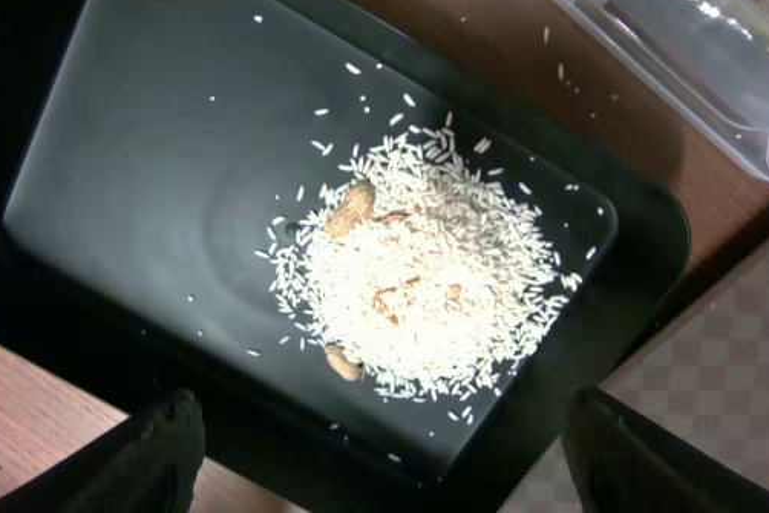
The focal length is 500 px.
> How big is the gap between the gripper tips and the black tray seen at (157, 2)? Tell me briefly.
approx 19.8cm
